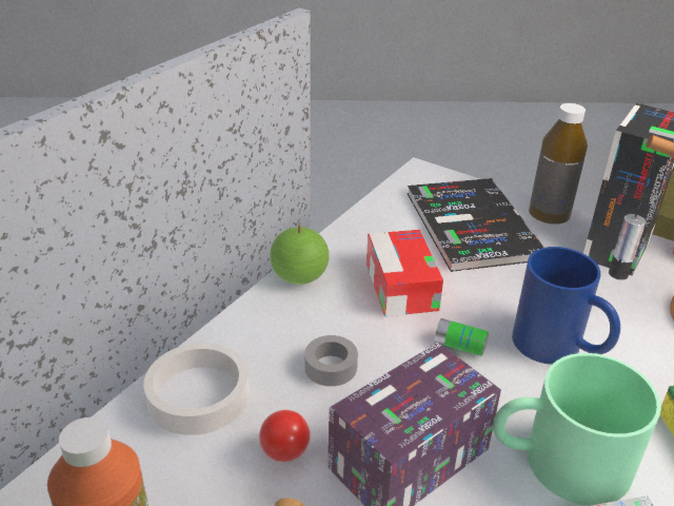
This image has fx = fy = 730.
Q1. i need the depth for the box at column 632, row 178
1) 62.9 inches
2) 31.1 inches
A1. 2

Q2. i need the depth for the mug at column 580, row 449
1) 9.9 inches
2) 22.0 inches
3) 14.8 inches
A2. 2

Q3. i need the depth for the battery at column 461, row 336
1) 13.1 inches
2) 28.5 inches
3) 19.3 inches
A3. 2

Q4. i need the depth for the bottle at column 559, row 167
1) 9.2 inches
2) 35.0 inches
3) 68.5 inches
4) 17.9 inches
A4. 2

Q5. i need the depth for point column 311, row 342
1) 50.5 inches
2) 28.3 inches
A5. 2

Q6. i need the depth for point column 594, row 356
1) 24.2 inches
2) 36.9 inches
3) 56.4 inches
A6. 1

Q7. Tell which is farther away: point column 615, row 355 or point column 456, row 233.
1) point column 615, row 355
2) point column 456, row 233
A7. 2

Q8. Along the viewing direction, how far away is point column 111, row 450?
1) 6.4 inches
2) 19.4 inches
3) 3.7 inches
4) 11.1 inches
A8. 2

